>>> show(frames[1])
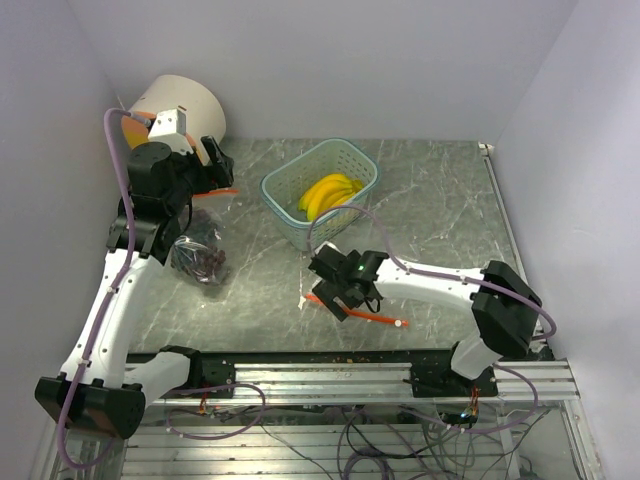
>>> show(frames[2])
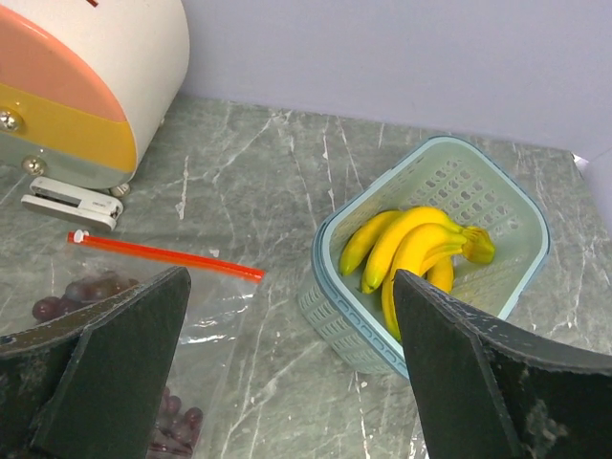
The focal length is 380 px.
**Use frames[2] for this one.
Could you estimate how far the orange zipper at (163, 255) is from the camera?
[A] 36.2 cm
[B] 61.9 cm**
[A] 36.2 cm

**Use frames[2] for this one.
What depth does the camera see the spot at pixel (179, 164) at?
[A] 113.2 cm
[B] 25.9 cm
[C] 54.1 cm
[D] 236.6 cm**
[C] 54.1 cm

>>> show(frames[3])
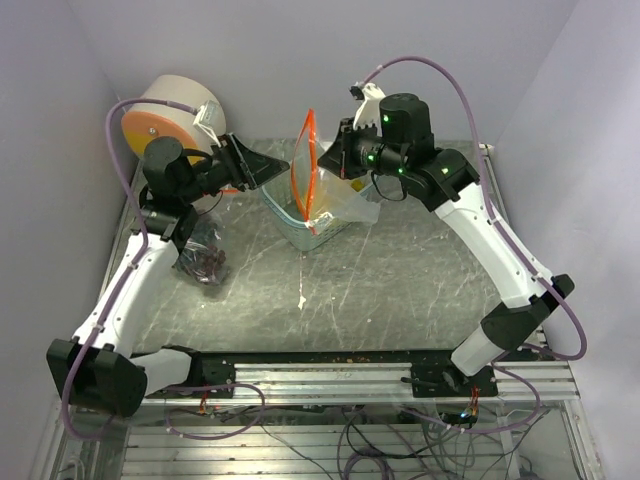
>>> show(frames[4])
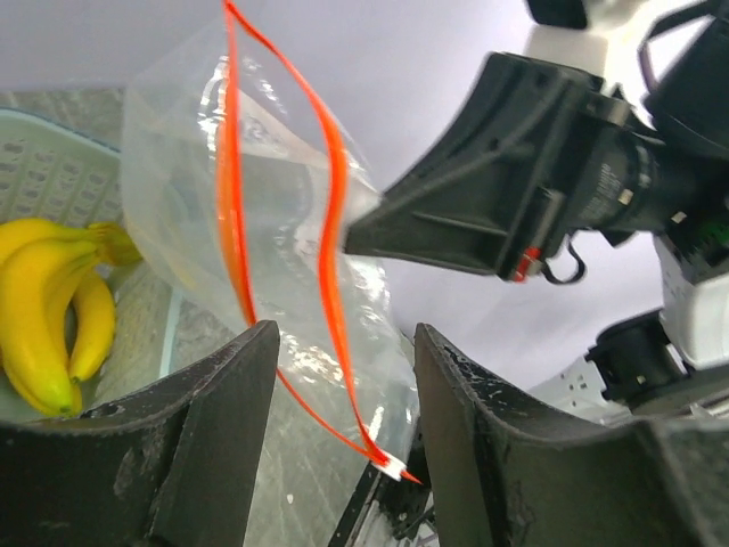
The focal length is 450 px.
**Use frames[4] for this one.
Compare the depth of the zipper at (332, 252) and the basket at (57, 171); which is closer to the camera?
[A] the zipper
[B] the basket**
[A] the zipper

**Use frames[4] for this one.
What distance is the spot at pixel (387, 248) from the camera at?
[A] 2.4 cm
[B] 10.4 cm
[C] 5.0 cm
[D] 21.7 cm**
[D] 21.7 cm

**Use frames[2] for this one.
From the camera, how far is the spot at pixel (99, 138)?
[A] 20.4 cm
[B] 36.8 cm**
[B] 36.8 cm

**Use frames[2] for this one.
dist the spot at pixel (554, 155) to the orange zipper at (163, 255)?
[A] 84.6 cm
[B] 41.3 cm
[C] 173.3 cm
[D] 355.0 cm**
[A] 84.6 cm

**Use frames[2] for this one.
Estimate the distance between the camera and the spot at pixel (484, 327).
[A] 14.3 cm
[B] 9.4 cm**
[B] 9.4 cm

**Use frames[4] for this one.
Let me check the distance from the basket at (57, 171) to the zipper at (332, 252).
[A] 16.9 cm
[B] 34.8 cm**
[B] 34.8 cm

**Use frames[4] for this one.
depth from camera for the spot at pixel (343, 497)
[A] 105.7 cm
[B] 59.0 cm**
[B] 59.0 cm

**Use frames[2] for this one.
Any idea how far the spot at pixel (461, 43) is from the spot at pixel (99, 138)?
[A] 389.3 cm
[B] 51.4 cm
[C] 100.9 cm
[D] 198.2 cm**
[B] 51.4 cm

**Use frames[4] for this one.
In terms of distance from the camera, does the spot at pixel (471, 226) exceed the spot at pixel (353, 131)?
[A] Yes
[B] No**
[B] No

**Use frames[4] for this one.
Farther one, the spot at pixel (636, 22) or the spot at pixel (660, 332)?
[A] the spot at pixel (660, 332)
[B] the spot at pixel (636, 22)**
[A] the spot at pixel (660, 332)

